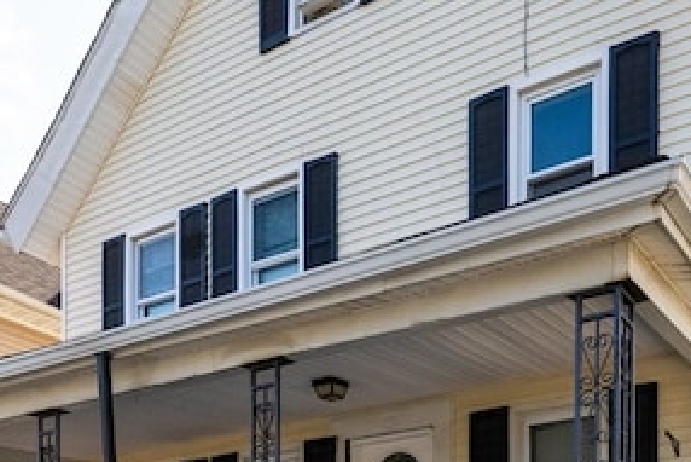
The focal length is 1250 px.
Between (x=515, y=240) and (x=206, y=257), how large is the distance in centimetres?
576

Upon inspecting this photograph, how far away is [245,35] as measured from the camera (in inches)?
457

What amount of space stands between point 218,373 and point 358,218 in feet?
8.18

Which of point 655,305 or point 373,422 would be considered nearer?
point 655,305

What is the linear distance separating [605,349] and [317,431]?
13.3ft

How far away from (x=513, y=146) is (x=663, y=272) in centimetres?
292

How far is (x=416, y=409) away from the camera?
9.43m

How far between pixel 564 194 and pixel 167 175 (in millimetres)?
6786

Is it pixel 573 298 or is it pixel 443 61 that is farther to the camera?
pixel 443 61

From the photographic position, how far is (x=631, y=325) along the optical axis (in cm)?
615

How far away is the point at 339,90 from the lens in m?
10.6

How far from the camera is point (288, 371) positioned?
8417 mm

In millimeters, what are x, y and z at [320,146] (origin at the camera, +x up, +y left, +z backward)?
(730, 216, -10710)

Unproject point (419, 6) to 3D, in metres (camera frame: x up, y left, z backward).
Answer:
(1.85, -0.61, -10.17)

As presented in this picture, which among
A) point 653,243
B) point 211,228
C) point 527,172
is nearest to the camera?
point 653,243

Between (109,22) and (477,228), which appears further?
(109,22)

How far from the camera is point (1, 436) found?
10495mm

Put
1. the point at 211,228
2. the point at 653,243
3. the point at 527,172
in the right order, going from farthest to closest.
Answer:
the point at 211,228 → the point at 527,172 → the point at 653,243

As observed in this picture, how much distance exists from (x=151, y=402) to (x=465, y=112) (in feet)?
10.6

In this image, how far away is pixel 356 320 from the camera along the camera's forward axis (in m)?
7.16

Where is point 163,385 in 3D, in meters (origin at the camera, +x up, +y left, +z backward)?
(-1.03, 1.22, -8.43)

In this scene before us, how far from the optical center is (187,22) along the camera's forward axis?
12.2 metres

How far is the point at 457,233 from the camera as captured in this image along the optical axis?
20.8 feet
